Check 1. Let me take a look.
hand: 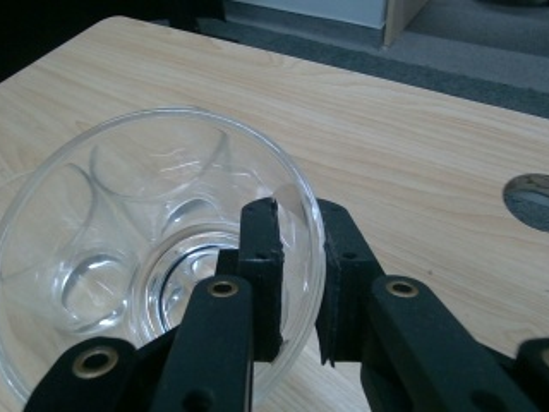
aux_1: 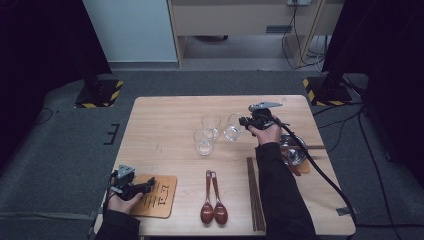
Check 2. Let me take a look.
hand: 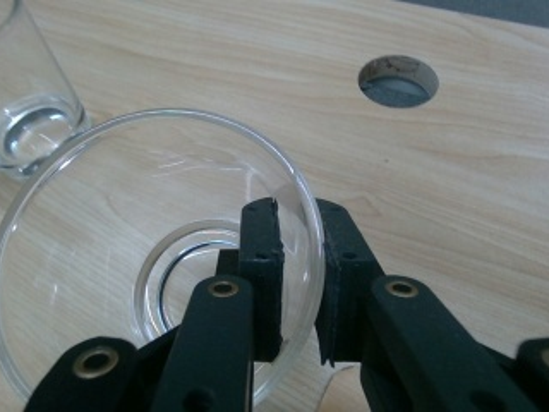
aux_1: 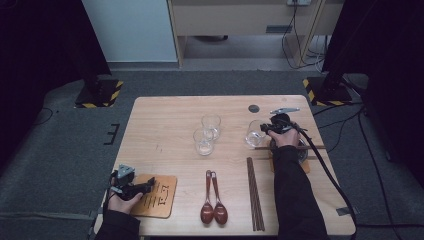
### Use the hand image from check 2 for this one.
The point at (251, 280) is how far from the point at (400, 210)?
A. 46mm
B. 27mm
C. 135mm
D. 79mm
C

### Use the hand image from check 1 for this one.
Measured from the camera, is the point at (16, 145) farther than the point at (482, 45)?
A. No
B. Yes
A

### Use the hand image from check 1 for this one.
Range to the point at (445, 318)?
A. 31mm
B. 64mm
B

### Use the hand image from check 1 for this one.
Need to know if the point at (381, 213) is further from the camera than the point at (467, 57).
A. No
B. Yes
A

